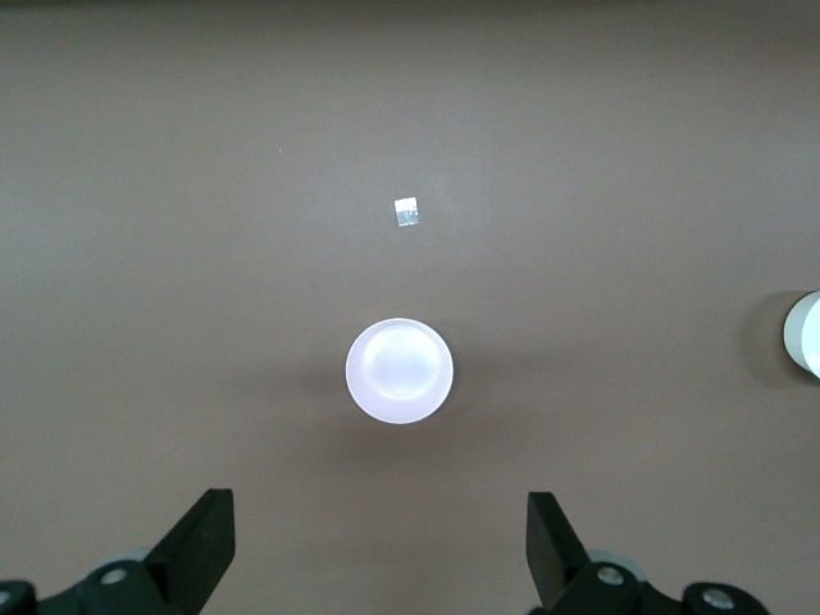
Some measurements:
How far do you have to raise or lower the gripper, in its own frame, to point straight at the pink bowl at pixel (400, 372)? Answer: Shift 46 mm down.
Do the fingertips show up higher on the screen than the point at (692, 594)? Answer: Yes.
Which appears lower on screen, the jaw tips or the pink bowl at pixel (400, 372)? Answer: In the 2D image, the jaw tips appear lower than the pink bowl at pixel (400, 372).
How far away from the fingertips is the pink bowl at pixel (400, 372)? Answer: Around 429 mm, I'd say.
